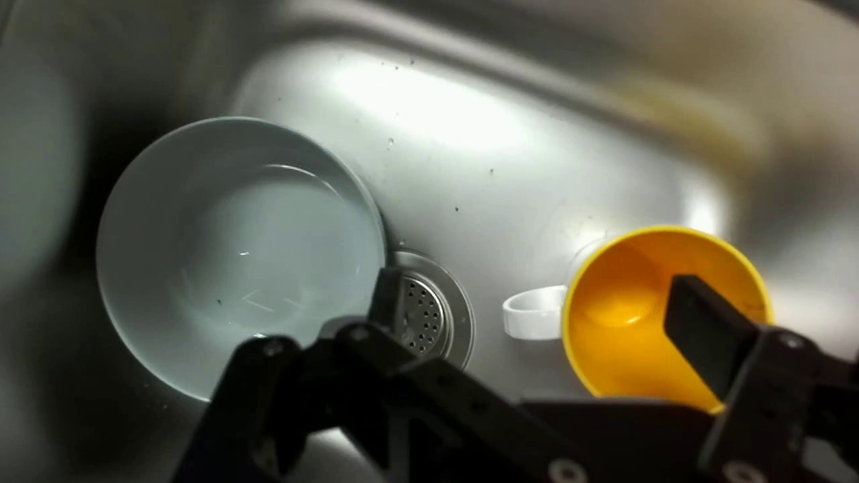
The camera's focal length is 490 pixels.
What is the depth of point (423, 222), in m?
0.355
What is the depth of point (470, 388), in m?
0.090
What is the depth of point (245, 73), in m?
0.355
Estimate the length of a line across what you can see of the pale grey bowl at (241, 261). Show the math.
Physical span ≈ 17.4 cm
Opposite edges: (107, 311), (352, 175)
Span in the image = √((352 - 107)² + (311 - 175)²) = 280 px
